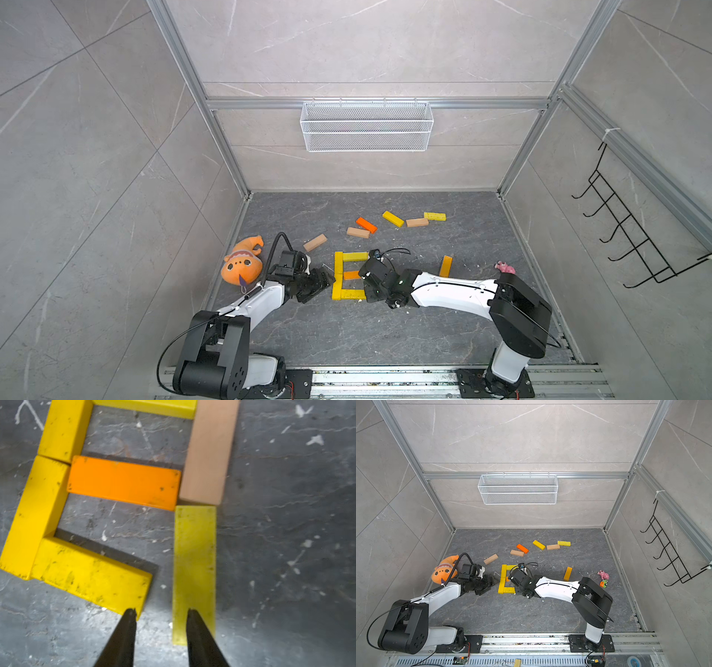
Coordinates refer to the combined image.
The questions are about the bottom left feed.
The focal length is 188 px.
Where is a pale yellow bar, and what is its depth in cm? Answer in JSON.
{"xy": [193, 569], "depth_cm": 13.1}
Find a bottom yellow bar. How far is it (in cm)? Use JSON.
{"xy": [91, 575], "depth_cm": 14.1}
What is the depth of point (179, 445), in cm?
15.5
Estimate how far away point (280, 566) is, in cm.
13.7
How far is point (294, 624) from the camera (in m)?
0.133
